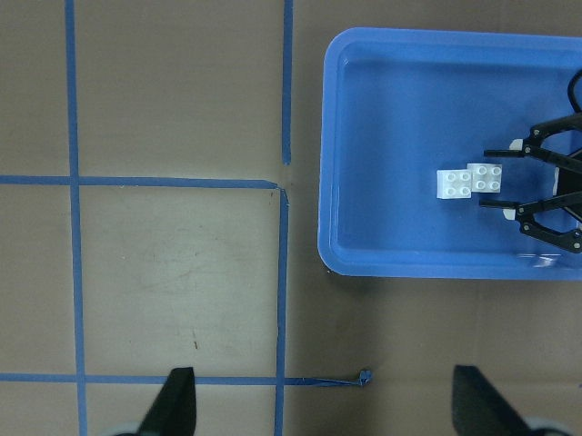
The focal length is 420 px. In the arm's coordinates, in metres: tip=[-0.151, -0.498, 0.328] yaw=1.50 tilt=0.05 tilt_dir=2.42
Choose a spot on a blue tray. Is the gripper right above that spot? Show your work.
Blue tray: at (416, 100)
Where the gripper would land: (297, 248)
Error right in the picture ~ 0.138 m
Error up in the picture ~ 0.166 m
Picture right, in the arm's axes = (cos(yaw), sin(yaw)) = (cos(1.50), sin(1.50)) = (0.071, 0.997)
Picture up, in the arm's axes = (-sin(yaw), cos(yaw)) = (-0.997, 0.071)
Move = error right * picture right + error up * picture up = 0.138 * (0.071, 0.997) + 0.166 * (-0.997, 0.071) = (-0.156, 0.149) m
Target = tip + move = (-0.151, -0.498) + (-0.156, 0.149) = (-0.307, -0.349) m
Length of the move = sqrt((-0.156)**2 + 0.149**2) = 0.216 m
Lined up (within 0.02 m)? 0.216 >= 0.02, so no
